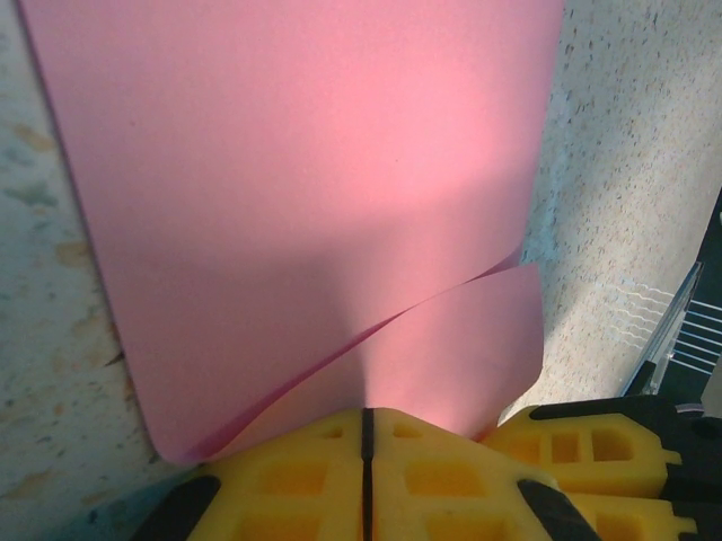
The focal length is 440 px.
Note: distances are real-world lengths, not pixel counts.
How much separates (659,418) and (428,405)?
66 mm

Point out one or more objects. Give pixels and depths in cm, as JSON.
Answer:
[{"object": "sheet", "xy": [305, 203], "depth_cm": 6.5}]

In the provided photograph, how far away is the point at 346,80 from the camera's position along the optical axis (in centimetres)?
6.4

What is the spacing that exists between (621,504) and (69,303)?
122 millimetres

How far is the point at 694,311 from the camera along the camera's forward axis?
2.025ft

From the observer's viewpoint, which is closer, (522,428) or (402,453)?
(402,453)

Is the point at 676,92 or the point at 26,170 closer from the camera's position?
the point at 26,170

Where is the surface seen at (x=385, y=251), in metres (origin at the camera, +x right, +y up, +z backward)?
(0.005, 0.003, -0.082)

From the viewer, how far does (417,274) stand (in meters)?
0.092

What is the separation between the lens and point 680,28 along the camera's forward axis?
178mm

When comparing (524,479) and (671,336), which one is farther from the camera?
(671,336)

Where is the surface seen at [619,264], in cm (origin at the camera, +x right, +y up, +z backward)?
(13.7, 0.3, -23.1)

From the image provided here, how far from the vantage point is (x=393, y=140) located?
75mm

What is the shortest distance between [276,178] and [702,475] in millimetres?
119

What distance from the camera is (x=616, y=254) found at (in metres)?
0.217

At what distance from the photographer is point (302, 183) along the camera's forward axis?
0.064 meters

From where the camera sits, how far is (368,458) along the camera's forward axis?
0.231ft

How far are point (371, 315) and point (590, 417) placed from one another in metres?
0.086
